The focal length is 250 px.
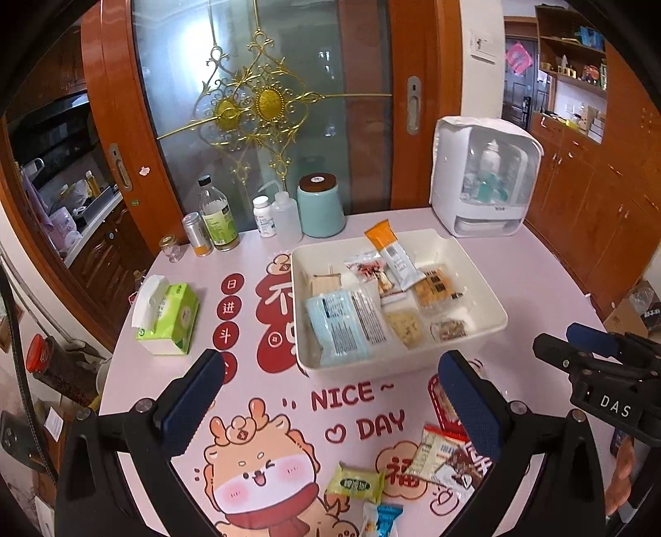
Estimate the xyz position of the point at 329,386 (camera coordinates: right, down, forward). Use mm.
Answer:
(2, 155, 351)

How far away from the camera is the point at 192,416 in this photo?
0.074 m

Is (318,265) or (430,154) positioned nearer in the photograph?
(318,265)

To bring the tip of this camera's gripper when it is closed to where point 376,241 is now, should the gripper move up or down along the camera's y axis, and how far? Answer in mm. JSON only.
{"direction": "up", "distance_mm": 104}

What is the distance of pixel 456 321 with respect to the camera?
391mm

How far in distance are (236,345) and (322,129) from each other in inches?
20.57

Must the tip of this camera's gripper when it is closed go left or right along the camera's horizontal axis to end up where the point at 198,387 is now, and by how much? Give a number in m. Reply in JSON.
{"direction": "left", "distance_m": 0.049}

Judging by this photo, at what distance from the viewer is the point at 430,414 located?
0.313m

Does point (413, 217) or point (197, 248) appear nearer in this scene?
point (197, 248)

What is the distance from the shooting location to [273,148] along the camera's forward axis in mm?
558

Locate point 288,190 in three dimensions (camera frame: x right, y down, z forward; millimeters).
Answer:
(-107, -238, 641)

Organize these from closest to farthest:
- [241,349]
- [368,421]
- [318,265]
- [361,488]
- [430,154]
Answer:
[361,488] < [368,421] < [241,349] < [318,265] < [430,154]

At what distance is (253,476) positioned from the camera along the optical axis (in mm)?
264

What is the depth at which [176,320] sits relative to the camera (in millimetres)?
391

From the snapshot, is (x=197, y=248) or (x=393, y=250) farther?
(x=197, y=248)

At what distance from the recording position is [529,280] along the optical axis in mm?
465

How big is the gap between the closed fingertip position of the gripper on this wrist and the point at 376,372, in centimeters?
23.3

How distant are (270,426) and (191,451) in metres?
0.143

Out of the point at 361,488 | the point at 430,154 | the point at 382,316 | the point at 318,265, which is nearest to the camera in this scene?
the point at 361,488

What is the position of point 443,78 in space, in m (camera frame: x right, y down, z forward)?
(0.280, -0.493, 0.426)

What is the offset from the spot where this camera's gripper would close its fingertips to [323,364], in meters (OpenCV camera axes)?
(-0.007, 0.082, 0.209)

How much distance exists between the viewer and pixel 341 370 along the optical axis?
0.303m

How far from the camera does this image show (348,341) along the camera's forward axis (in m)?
0.349

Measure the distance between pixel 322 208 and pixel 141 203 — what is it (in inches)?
21.13

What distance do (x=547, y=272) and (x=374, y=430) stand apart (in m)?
0.575

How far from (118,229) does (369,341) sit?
164.6 cm

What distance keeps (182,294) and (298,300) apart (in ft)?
0.778
